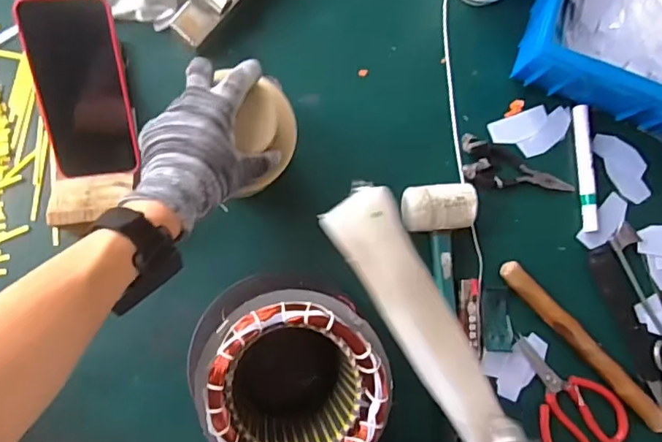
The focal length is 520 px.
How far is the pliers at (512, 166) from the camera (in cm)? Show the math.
Opposite edges: (461, 151), (574, 190)
Real span across the view ≈ 13.4 cm
Span in pixels = √((574 − 461)² + (190 − 151)²) = 120 px
Depth = focal length × real span / span in pixels = 520 × 13.4 / 120 = 58.1 cm
